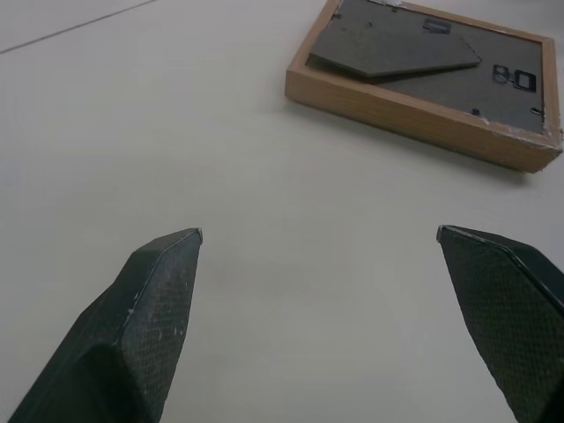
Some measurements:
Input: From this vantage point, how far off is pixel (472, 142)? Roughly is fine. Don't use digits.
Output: eight inches
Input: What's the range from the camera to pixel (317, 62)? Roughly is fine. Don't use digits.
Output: eight inches
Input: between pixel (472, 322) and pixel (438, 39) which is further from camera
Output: pixel (438, 39)
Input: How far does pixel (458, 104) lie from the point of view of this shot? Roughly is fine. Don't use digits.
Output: eight inches
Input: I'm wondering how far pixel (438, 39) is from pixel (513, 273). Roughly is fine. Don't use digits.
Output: nine inches
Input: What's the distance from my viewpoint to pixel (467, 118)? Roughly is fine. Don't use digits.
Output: eight inches
